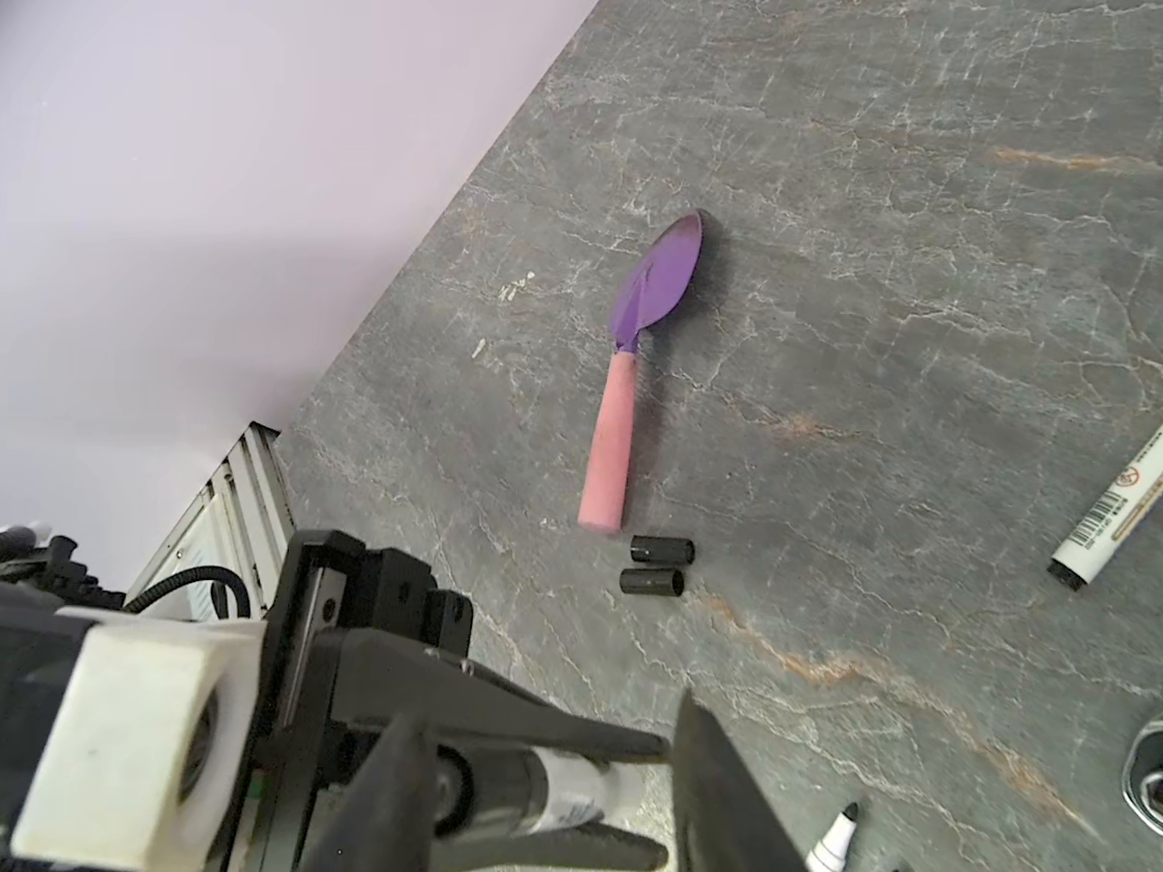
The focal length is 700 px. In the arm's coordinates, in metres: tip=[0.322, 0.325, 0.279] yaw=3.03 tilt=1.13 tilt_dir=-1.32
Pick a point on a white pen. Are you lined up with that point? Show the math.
White pen: at (847, 820)
Spot straight below the gripper: (944, 794)
Gap right in the picture ≈ -0.037 m
Gap up in the picture ≈ -0.009 m
Picture right, in the arm's axes = (cos(yaw), sin(yaw)) = (cos(3.03), sin(3.03)) = (-0.994, 0.111)
Picture up, in the arm's axes = (-sin(yaw), cos(yaw)) = (-0.111, -0.994)
Move = gap right × picture right + gap up × picture up = -0.037 × (-0.994, 0.111) + (-0.009) × (-0.111, -0.994) = (0.038, 0.005) m
Goal = tip + move = (0.322, 0.325) + (0.038, 0.005) = (0.360, 0.330) m
Length of the move = √(0.038² + 0.005²) = 0.038 m
Lined up (within 0.02 m)? 0.038 ≥ 0.02, so no
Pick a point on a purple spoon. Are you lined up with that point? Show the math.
Purple spoon: at (654, 287)
Spot straight below the gripper: (944, 794)
Gap right in the picture ≈ -0.095 m
Gap up in the picture ≈ 0.258 m
Picture right, in the arm's axes = (cos(yaw), sin(yaw)) = (cos(3.03), sin(3.03)) = (-0.994, 0.111)
Picture up, in the arm's axes = (-sin(yaw), cos(yaw)) = (-0.111, -0.994)
Move = gap right × picture right + gap up × picture up = -0.095 × (-0.994, 0.111) + 0.258 × (-0.111, -0.994) = (0.066, -0.267) m
Goal = tip + move = (0.322, 0.325) + (0.066, -0.267) = (0.388, 0.058) m
Length of the move = √(0.066² + (-0.267)²) = 0.275 m
Lined up (within 0.02 m)? 0.275 ≥ 0.02, so no
